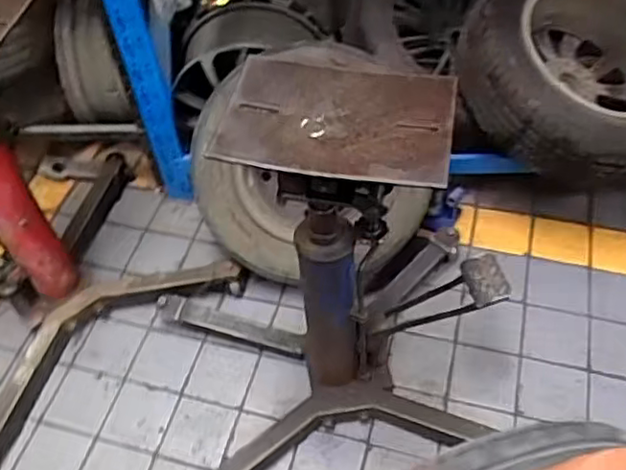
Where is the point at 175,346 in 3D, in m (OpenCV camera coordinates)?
(-0.351, 0.285, 1.661)

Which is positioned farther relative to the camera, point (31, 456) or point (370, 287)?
point (370, 287)

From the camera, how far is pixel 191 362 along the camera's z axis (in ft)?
5.362

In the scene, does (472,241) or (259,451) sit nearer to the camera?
(259,451)

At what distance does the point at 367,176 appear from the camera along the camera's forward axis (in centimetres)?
92.4

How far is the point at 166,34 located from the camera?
1.565 m

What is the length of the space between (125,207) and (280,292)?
595 mm

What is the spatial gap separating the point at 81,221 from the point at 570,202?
145.6 centimetres

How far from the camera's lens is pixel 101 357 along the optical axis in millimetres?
1671

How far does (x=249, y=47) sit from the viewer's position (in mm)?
1711

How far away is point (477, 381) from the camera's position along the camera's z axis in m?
1.568

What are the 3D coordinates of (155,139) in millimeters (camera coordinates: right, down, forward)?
(-444, -269, 1824)

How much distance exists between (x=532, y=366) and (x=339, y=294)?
53.7 centimetres

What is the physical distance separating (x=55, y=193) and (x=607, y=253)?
1.630 metres

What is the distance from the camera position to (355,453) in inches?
57.92

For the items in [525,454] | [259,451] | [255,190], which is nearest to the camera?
[525,454]

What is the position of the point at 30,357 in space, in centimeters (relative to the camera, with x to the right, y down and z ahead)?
(-70.8, 30.5, 161.5)

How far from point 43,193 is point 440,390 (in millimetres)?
1335

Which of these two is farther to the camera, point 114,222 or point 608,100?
point 114,222

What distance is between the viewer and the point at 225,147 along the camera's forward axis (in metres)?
0.953

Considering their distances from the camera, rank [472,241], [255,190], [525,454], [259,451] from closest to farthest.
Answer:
[525,454] < [259,451] < [255,190] < [472,241]

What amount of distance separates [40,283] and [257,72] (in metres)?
0.912

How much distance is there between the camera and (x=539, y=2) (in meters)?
1.661
